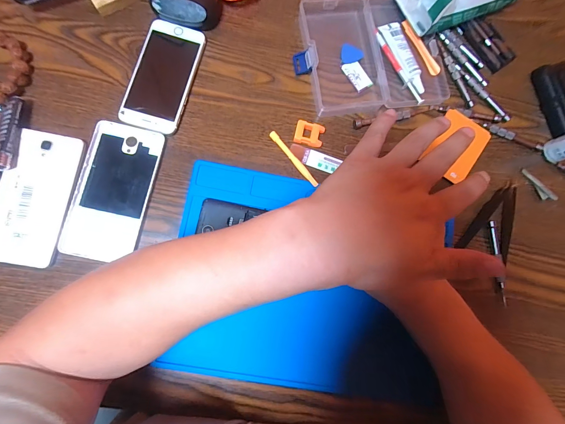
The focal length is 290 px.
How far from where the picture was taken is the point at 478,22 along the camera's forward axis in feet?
1.30

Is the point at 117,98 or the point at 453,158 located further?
the point at 117,98

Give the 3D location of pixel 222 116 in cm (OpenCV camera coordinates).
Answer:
(-7.2, -11.5, 35.2)

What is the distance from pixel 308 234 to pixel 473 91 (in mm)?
352

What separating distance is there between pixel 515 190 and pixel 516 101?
132 mm

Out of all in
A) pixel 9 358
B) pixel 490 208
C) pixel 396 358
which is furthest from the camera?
pixel 490 208

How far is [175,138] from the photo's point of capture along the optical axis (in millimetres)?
342

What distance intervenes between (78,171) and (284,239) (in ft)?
0.88

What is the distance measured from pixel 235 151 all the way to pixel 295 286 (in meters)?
0.21

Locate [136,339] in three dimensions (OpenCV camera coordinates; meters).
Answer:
(-0.101, 0.088, 0.201)

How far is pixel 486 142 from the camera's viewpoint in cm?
36.7

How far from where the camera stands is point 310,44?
35.5cm

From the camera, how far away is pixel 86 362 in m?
0.20

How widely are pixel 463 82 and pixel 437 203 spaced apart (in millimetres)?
262

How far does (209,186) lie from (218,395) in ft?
0.75

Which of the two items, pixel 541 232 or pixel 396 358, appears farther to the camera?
pixel 541 232

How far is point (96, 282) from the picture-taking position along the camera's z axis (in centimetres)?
20.9

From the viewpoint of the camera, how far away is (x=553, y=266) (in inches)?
14.41

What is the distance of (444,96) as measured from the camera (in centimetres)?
38.3

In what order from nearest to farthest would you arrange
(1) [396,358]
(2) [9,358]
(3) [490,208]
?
(2) [9,358] < (1) [396,358] < (3) [490,208]

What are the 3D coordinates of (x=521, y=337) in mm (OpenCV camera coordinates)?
(302, 159, 366)

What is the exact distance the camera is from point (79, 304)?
201 mm

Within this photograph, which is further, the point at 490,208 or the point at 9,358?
the point at 490,208
